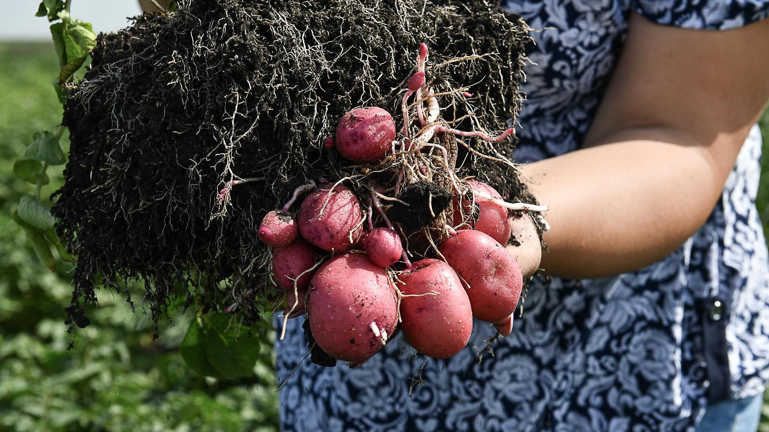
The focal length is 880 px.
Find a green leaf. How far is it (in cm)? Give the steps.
Pixel: (71, 44)
Edge pixels: (67, 80), (74, 19)
Span in pixels = √((74 − 67)² + (80 − 19)²) = 61 px
True span ≈ 4.8 cm
Depth = focal length × true span / span in pixels = 880 × 4.8 / 61 = 69.2 cm
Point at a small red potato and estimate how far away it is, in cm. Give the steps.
Pixel: (351, 307)
Edge pixels: (348, 253), (355, 362)
Span in pixels = √((355 − 348)² + (362 − 253)²) = 109 px
True span ≈ 6.3 cm
Depth = focal length × true span / span in pixels = 880 × 6.3 / 109 = 50.9 cm
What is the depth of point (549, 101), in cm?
72.4
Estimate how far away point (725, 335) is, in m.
0.76
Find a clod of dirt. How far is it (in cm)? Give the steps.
Pixel: (419, 205)
Edge pixels: (390, 218), (448, 191)
Span in pixels = √((448 − 390)² + (218 − 191)²) = 64 px
True span ≈ 3.9 cm
Depth = focal length × true span / span in pixels = 880 × 3.9 / 64 = 53.6 cm
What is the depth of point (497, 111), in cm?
63.7
